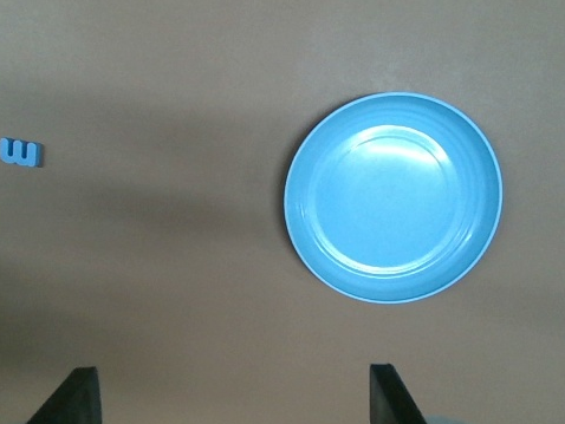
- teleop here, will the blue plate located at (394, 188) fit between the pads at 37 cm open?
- yes
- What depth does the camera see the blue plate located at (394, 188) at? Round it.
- approximately 43 cm
